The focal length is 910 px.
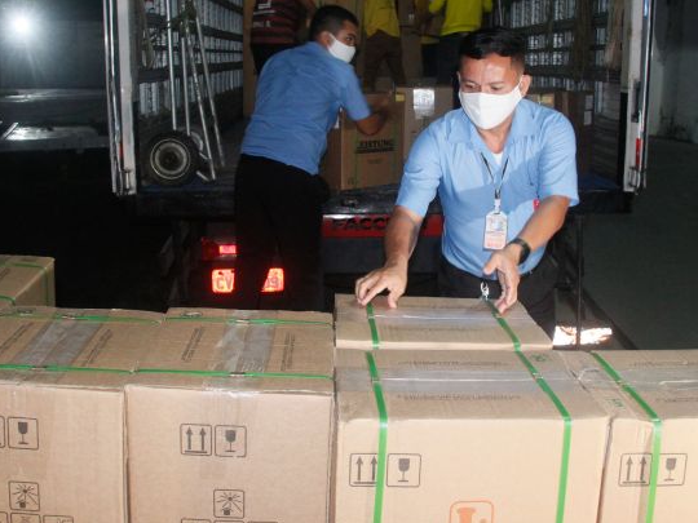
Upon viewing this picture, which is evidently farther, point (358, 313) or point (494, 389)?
point (358, 313)

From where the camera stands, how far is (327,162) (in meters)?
5.15

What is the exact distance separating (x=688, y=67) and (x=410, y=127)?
10.1m

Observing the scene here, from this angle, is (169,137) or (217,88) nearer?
(169,137)

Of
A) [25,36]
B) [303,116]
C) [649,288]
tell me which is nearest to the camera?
[303,116]

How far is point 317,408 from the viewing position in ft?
5.74

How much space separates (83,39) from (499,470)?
48.1m

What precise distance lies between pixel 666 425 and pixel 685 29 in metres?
13.8

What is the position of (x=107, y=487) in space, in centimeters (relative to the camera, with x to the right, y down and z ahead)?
(-47, 44, 179)

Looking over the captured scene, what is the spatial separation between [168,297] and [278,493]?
10.5 ft

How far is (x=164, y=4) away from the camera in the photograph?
5329 millimetres

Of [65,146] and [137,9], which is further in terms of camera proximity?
[65,146]

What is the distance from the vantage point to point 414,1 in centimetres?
940

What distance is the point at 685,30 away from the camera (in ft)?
46.3

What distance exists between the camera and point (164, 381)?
1782 millimetres

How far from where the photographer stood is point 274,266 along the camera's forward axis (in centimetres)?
475

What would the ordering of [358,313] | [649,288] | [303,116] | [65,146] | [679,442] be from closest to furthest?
[679,442] → [358,313] → [303,116] → [649,288] → [65,146]

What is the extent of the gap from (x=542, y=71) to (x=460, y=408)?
538cm

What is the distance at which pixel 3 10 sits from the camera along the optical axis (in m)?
45.6

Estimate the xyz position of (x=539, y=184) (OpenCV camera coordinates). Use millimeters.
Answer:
(644, -262, 3073)

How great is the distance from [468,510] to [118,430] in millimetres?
687

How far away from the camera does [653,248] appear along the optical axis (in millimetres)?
8422

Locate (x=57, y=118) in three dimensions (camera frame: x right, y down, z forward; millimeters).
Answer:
(-7967, -3922, 24780)
